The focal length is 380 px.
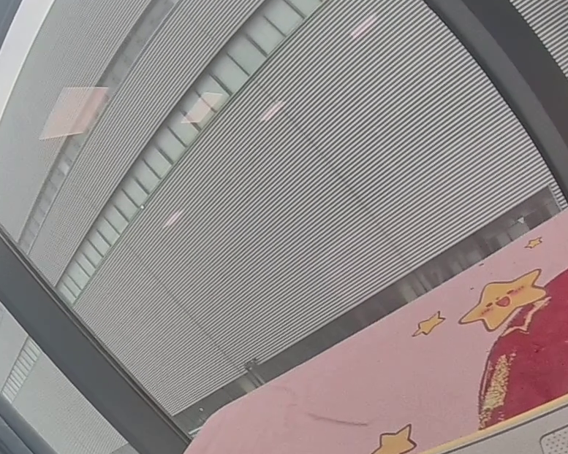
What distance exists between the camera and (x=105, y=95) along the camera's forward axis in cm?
95.9

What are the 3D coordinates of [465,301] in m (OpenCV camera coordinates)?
(0.172, 0.062, 0.342)

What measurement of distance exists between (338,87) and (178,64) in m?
0.37

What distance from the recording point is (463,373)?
0.25m

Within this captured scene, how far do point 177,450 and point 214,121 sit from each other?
110.4 centimetres

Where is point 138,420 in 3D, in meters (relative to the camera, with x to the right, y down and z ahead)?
(-0.515, 0.664, 1.147)

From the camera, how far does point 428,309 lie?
380 mm

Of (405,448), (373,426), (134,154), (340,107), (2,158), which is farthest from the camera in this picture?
(2,158)

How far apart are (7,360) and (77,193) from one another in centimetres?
105.9

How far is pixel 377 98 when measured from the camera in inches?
31.28

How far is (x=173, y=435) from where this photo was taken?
120.1 cm

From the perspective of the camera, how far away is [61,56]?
37.78 inches

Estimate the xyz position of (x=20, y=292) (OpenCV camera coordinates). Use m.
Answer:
(-0.926, 0.178, 1.146)

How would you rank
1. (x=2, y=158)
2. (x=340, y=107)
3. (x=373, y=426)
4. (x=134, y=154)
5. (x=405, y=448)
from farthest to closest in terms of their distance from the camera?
(x=2, y=158) > (x=134, y=154) > (x=340, y=107) > (x=373, y=426) > (x=405, y=448)

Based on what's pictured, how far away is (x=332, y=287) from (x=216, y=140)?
44.5 cm

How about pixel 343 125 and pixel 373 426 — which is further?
pixel 343 125

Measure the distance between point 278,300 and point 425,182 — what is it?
0.46 m

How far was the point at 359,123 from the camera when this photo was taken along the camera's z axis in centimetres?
81.6

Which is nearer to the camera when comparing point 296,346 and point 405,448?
point 405,448

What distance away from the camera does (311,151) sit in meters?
0.86

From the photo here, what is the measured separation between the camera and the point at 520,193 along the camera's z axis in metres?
0.75

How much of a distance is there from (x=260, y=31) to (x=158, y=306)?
0.79 meters

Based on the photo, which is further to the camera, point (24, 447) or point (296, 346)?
point (24, 447)
